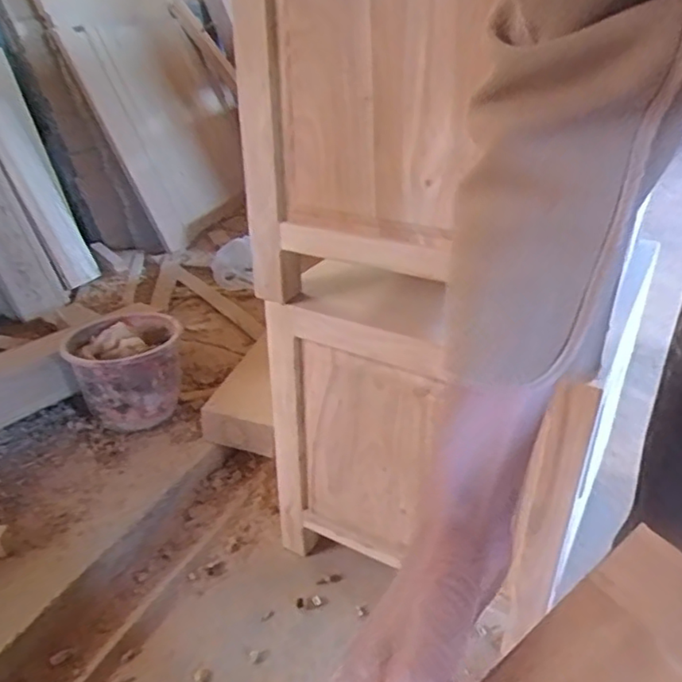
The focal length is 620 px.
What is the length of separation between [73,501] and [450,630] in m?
0.97

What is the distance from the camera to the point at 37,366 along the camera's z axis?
3.913ft

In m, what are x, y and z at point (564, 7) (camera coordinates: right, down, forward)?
(0.092, -0.137, 0.255)

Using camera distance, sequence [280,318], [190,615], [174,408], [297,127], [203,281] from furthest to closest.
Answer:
[203,281]
[174,408]
[190,615]
[280,318]
[297,127]

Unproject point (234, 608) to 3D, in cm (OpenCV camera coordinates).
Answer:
(-16.9, 42.4, 98.3)

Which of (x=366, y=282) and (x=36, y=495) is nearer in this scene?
(x=366, y=282)

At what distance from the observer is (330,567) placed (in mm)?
1046

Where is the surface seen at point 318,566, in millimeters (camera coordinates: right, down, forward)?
(-38, 381, 1049)

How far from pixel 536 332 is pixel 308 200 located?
1.577 ft

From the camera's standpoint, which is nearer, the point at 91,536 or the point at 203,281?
the point at 91,536

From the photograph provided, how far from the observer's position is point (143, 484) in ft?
3.67

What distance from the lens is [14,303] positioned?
157.1 centimetres

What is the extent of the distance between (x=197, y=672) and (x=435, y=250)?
69.1 cm

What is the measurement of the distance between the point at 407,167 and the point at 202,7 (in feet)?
6.62

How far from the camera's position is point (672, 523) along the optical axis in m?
0.46

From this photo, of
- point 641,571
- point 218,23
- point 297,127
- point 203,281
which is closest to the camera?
point 641,571

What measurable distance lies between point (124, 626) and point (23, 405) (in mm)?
498

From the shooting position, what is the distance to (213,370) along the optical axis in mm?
1410

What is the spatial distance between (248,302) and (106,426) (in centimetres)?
60.5

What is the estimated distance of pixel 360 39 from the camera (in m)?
0.61

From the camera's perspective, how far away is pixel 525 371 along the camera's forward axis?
291mm

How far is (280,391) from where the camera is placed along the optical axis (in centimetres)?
89.6

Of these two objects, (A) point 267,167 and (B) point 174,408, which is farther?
(B) point 174,408
